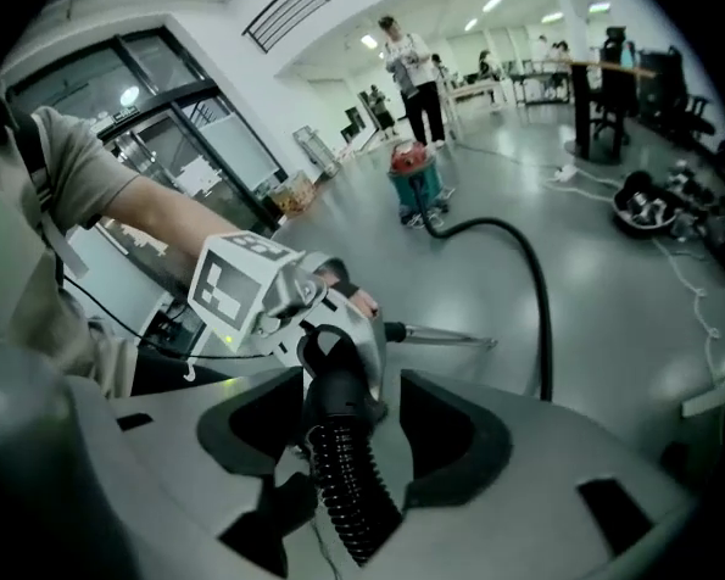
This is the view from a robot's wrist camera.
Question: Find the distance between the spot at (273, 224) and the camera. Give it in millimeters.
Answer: 2658 mm.

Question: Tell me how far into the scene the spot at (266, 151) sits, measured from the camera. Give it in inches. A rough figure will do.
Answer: 98 in.

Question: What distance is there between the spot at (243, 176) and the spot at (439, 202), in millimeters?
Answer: 2819 mm.

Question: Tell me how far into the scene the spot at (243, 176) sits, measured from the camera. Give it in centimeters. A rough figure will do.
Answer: 220 cm.

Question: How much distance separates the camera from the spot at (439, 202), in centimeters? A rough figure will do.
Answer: 110 cm.

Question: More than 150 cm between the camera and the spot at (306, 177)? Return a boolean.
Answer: True

